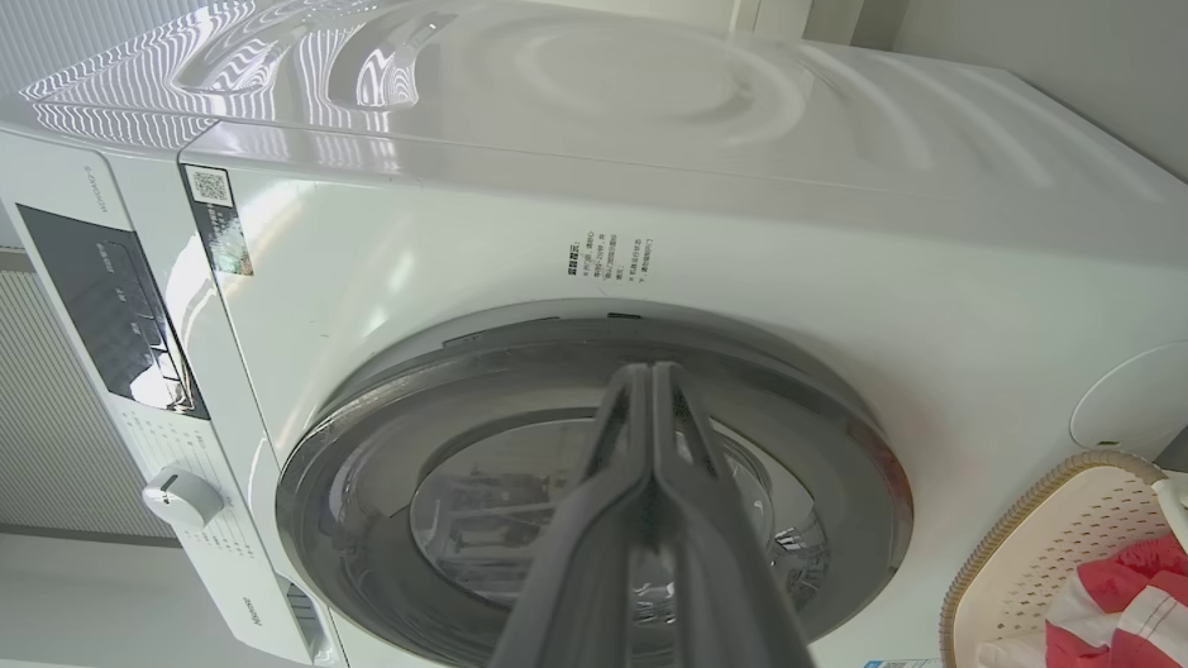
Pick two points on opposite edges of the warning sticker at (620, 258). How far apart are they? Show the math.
True size ≈ 5.1 cm
Edge pixels: (567, 251), (651, 263)
Size in the image = √((651 − 567)² + (263 − 251)²) = 85 px
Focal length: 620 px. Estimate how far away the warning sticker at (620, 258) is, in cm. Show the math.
Distance from the camera = focal length × true size ÷ size in the image = 620 × 5.1 ÷ 85 = 37.2 cm
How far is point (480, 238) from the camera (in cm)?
36.9
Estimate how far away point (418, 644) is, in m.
0.594
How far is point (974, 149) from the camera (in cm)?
48.9
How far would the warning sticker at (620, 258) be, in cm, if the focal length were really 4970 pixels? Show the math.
Distance from the camera = focal length × true size ÷ size in the image = 4970 × 5.1 ÷ 85 = 298.2 cm
